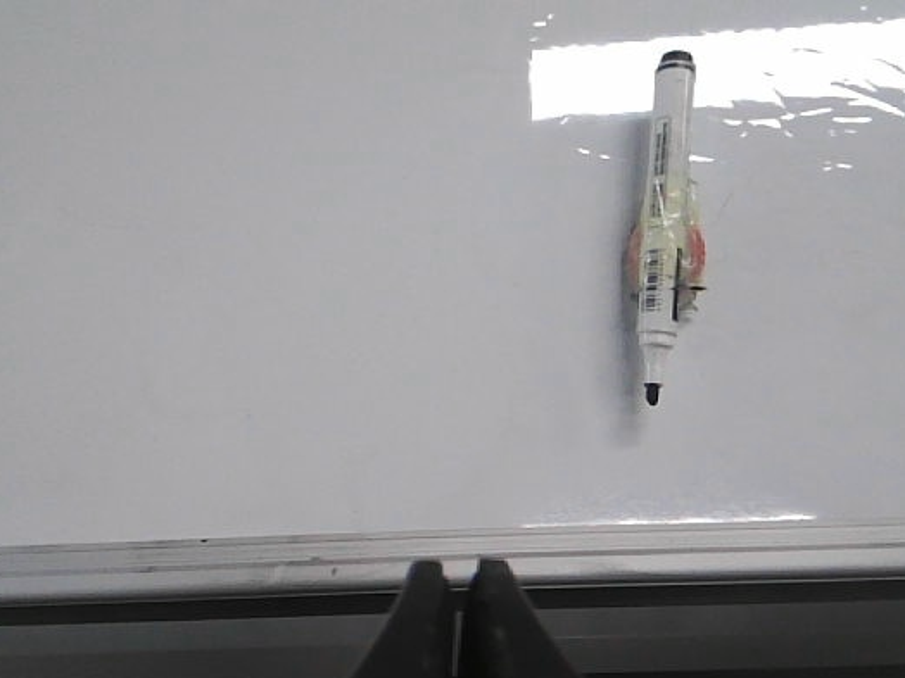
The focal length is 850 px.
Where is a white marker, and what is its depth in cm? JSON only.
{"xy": [662, 223], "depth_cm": 33.0}
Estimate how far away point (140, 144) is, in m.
0.347
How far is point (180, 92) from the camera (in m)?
0.353
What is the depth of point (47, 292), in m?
0.333
